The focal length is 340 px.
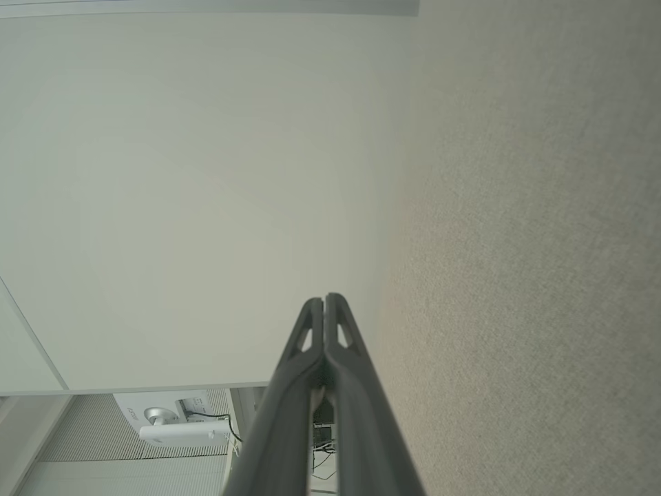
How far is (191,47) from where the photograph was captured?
2.090 feet

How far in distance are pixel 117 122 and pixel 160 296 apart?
0.422m

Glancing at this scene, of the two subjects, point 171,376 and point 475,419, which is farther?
point 171,376

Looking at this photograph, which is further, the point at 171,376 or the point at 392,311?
the point at 171,376

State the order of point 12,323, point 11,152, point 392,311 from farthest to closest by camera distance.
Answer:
point 12,323
point 11,152
point 392,311

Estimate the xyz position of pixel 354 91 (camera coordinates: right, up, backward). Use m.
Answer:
(0.047, 0.304, -0.694)

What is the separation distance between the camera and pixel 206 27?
62.6 cm

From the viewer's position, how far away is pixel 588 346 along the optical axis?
0.471 ft

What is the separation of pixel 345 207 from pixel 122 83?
0.506m

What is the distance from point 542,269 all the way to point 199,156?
704mm

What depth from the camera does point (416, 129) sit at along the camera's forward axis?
0.352 metres

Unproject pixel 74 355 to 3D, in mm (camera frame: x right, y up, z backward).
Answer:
(-743, -312, -934)

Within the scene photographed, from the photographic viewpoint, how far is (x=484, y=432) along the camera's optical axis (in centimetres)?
21.6

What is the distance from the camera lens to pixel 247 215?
79.4cm

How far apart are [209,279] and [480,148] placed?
0.769m

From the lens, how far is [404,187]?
390 millimetres

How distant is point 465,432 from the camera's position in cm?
24.1

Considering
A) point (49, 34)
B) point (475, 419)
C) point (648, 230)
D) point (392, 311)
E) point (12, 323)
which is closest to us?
point (648, 230)

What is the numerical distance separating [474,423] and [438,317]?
0.084 meters

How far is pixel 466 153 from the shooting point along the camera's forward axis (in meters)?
0.244

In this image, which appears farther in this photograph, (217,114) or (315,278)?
(315,278)

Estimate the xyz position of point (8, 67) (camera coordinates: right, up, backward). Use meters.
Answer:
(-0.597, 0.337, -0.617)

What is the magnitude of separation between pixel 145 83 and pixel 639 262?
77.5 cm
